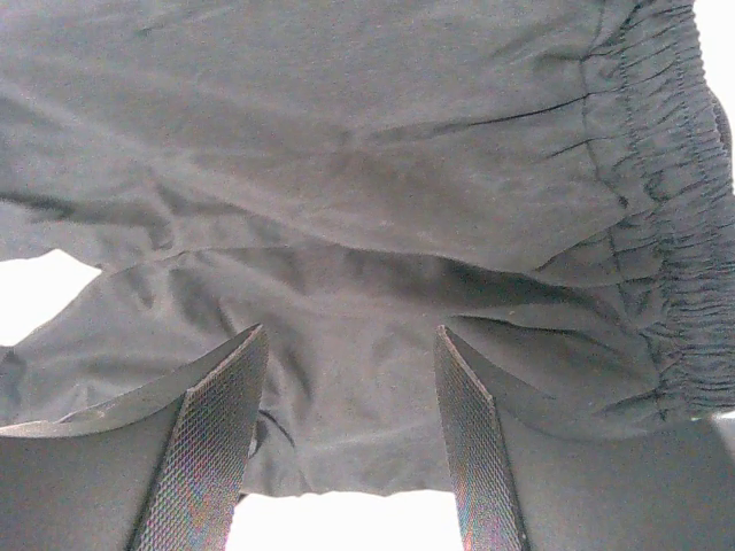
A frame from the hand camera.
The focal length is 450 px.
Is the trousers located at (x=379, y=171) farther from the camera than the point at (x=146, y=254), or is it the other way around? point at (x=146, y=254)
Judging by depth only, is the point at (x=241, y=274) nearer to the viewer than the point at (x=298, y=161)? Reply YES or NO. NO
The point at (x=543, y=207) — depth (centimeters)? 21.8
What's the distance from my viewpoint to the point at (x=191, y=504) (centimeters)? 8.6
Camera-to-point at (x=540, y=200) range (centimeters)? 21.8
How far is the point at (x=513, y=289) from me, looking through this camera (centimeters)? 23.9
